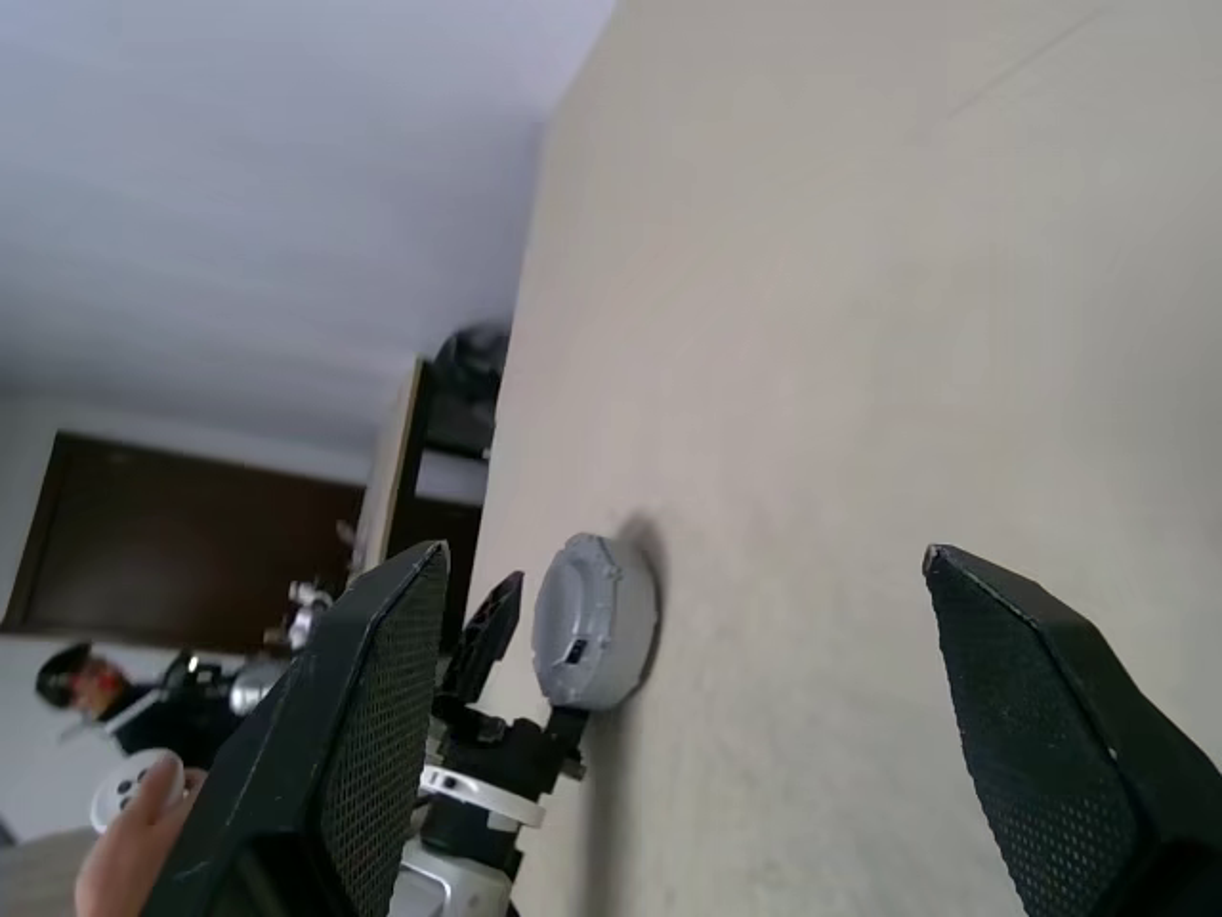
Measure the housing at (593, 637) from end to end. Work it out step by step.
Real size ~ 8.5 cm
Edges: (583, 709), (607, 537)
Apparent size = sqrt((607 - 583)**2 + (709 - 537)**2) = 174 px
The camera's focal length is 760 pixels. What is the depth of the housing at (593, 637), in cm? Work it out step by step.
Distance from the camera = focal length * real size / apparent size = 760 * 8.5 / 174 = 37.1 cm
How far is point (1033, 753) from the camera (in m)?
0.077
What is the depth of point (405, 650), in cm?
8.5
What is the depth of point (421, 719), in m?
0.090
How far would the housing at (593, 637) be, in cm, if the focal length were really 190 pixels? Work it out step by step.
Distance from the camera = focal length * real size / apparent size = 190 * 8.5 / 174 = 9.3 cm
